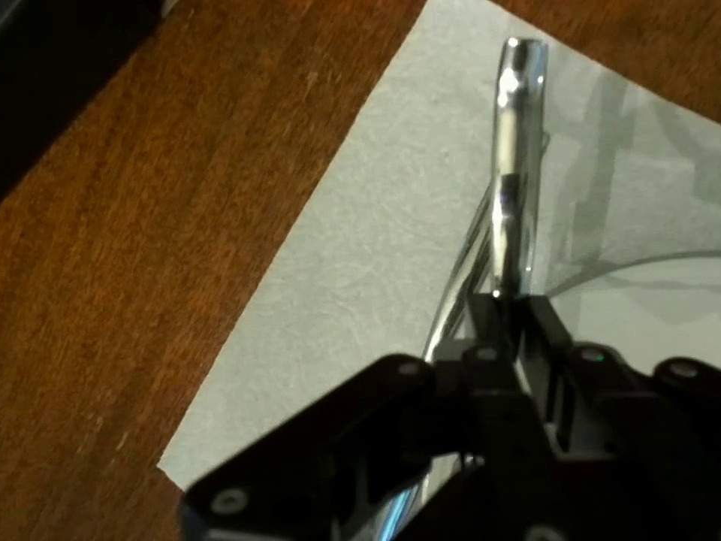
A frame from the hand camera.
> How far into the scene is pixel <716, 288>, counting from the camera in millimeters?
203 mm.
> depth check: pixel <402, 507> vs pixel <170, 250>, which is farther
Pixel <170, 250>.
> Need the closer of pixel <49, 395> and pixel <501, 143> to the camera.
Pixel <501, 143>.
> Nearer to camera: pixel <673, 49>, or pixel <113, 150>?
Pixel <673, 49>.
